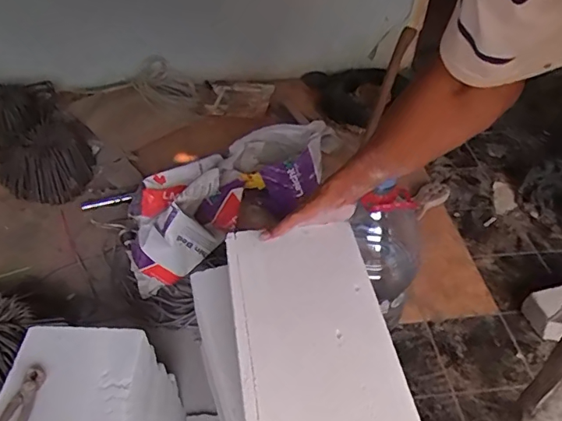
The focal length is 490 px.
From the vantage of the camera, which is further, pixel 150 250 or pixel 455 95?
pixel 150 250

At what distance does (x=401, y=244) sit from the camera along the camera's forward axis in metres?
1.030

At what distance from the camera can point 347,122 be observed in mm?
1899

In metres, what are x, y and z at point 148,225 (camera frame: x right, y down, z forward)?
(-0.350, 0.039, 1.267)

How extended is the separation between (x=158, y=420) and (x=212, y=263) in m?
0.513

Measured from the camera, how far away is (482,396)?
3.654 ft

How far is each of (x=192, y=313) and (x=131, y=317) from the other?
0.515 ft

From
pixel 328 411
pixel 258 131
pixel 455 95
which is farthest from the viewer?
pixel 258 131

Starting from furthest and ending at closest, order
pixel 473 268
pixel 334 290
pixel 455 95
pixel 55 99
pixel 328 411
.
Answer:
1. pixel 55 99
2. pixel 473 268
3. pixel 334 290
4. pixel 328 411
5. pixel 455 95

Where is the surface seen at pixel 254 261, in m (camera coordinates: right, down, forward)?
(-0.039, 0.075, 0.697)

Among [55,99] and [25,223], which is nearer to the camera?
[25,223]

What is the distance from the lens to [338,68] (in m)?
2.151

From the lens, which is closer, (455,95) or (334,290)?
(455,95)

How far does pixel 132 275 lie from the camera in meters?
1.288

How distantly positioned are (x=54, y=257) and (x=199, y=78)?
1.076 metres

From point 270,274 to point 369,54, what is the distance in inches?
66.09

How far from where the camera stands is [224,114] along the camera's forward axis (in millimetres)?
1922

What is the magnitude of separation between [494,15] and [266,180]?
1102mm

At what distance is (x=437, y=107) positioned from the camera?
514mm

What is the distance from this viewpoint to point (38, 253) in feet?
4.610

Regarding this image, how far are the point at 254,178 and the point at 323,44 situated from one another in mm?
869

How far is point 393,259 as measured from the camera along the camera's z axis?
101.7cm

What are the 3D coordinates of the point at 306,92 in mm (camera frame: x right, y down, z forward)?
(105, -491, 2075)
